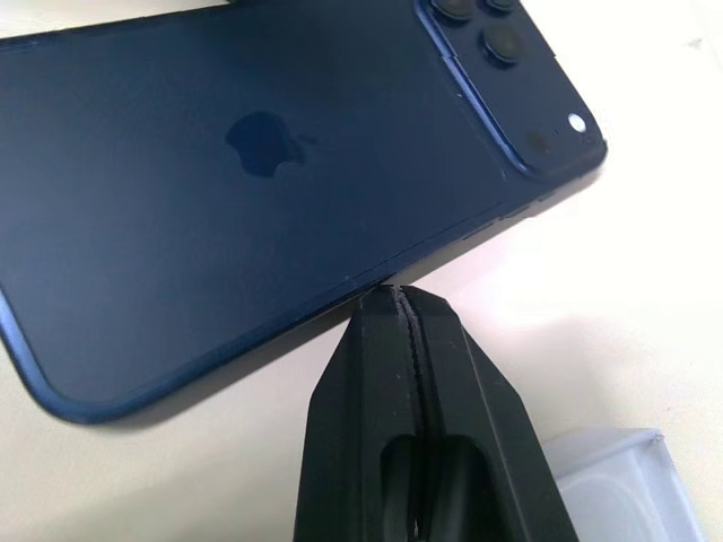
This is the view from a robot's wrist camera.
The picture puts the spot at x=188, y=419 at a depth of 3.5 inches.
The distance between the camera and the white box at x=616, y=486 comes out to 3.9 inches.
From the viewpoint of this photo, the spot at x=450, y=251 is 4.6 inches away.
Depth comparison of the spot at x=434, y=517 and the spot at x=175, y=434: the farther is the spot at x=175, y=434.
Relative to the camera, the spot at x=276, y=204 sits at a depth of 3.7 inches.
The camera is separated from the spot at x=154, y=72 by 3.7 inches.
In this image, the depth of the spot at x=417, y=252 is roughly 4.0 inches.
